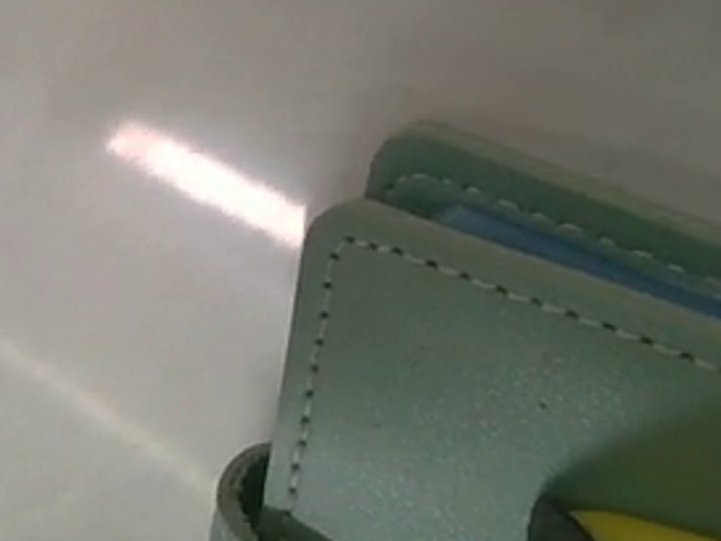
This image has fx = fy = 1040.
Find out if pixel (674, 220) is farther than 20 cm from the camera no
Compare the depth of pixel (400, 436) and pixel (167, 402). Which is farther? pixel (167, 402)
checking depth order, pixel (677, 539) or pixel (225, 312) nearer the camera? pixel (677, 539)
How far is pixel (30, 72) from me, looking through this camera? approximately 11.2 cm
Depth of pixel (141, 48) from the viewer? approximately 10.4 cm
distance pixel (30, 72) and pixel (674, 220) approximately 6.9 cm
